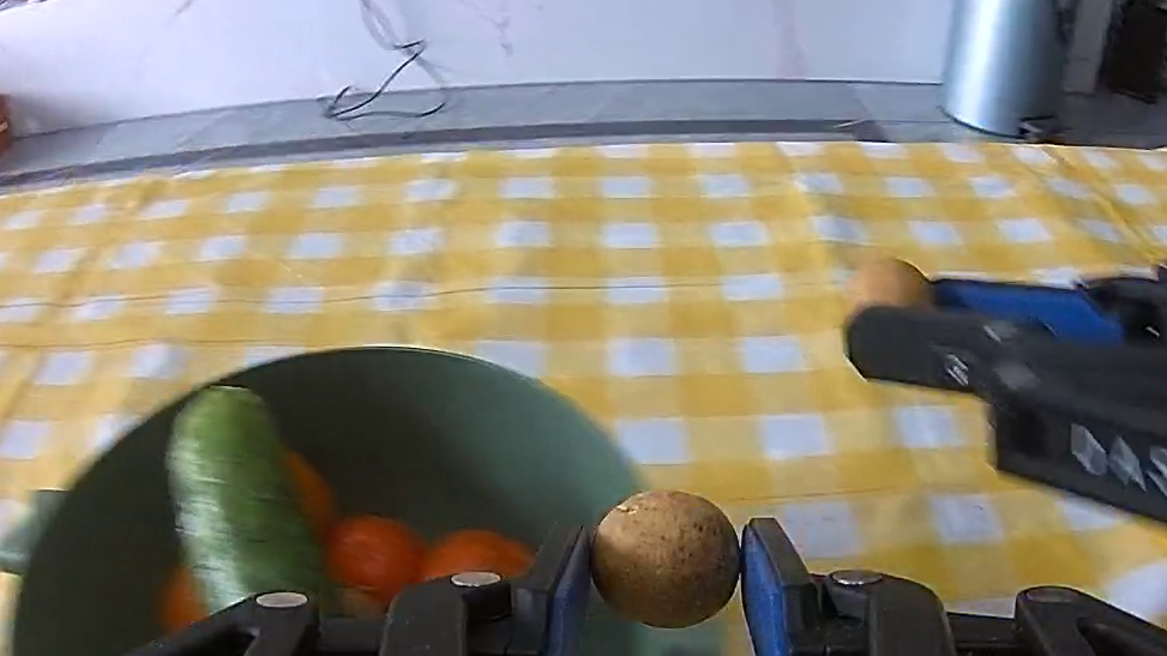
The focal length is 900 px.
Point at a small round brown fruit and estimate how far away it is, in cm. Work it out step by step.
Location: (667, 547)
Edge pixels: (666, 492), (666, 627)
Size in pixels = 627 - 492 = 135 px
Physical size ≈ 2.3 cm
Depth = focal length · physical size / size in pixels = 900 · 2.3 / 135 = 15.3 cm
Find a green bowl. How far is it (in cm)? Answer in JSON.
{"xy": [433, 439], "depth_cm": 30.9}
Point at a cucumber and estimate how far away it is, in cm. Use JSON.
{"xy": [240, 525], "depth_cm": 21.2}
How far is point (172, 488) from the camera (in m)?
0.27
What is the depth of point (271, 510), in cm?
21.9
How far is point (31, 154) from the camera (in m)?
1.52
